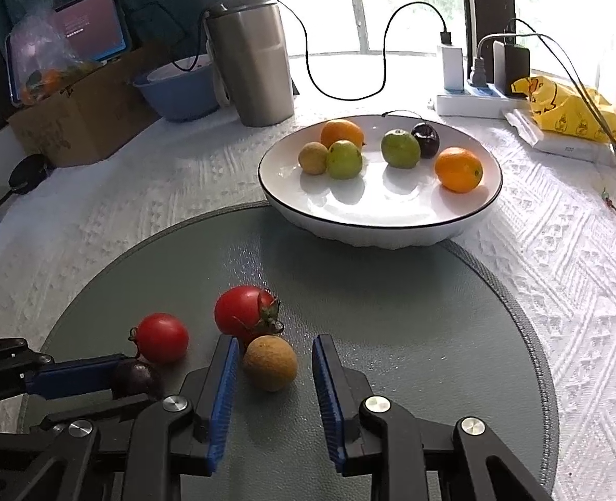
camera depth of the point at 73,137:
0.36 m
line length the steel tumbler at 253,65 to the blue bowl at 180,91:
0.13 m
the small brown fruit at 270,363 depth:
0.13 m
